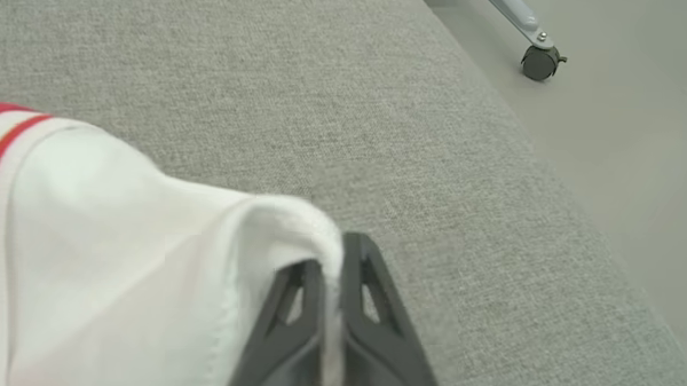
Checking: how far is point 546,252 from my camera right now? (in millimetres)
I'd estimate 201 millimetres.

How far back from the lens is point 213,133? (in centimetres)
It's 19.1 centimetres away.

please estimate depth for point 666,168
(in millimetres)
I'd say 907 millimetres.

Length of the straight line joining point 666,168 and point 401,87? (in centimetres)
approx 82.3 centimetres

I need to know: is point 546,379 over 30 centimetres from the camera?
No

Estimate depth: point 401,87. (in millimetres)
241 millimetres.

